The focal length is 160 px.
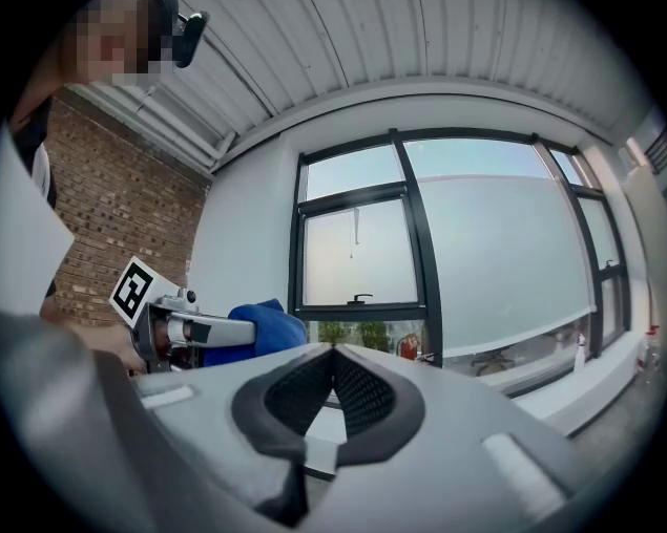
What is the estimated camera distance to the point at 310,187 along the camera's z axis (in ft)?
4.54

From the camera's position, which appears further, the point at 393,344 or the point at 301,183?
the point at 301,183

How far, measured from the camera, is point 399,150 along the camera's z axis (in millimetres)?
1057

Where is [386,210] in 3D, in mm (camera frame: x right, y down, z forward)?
(380, -408, 1077)

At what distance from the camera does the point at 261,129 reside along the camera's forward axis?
118.3 centimetres

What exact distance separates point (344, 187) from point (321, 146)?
0.57 m

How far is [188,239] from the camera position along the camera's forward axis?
4.218 ft

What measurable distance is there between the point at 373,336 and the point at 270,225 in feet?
3.35

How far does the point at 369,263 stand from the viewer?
3.410 feet

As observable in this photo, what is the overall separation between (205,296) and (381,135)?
2153 millimetres

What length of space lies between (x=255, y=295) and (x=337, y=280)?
544mm

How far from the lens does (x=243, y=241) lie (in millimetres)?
1042

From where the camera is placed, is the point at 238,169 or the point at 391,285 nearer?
the point at 391,285

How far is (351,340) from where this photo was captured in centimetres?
105.6

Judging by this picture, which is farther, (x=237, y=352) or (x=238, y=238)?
(x=238, y=238)

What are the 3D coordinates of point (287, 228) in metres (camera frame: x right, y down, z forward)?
(-0.352, -0.292, 1.161)

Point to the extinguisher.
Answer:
(409, 345)

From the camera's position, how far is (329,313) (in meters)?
1.01

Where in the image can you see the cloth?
(261, 318)
